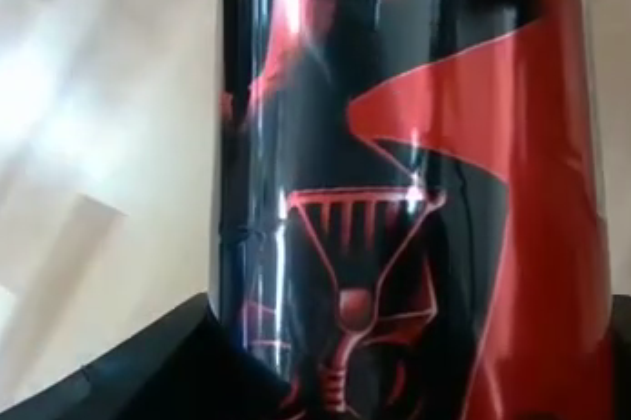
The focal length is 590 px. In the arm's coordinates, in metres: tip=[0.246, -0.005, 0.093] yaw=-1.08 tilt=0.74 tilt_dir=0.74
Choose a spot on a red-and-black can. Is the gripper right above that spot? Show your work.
Red-and-black can: at (408, 126)
Where the gripper would land: (394, 322)
Error right in the image ≈ 0.008 m
Error up in the image ≈ 0.016 m
Image right, in the arm's axes = (cos(yaw), sin(yaw)) = (cos(-1.08), sin(-1.08)) = (0.471, -0.882)
Image up, in the arm's axes = (-sin(yaw), cos(yaw)) = (0.882, 0.471)
Move = error right * image right + error up * image up = 0.008 * (0.471, -0.882) + 0.016 * (0.882, 0.471) = (0.018, 0.000) m
Goal = tip + move = (0.246, -0.005) + (0.018, 0.000) = (0.264, -0.005) m
Distance to move = sqrt(0.018^2 + 0.000^2) = 0.018 m
Lined up (within 0.02 m)? 0.018 < 0.02, so yes
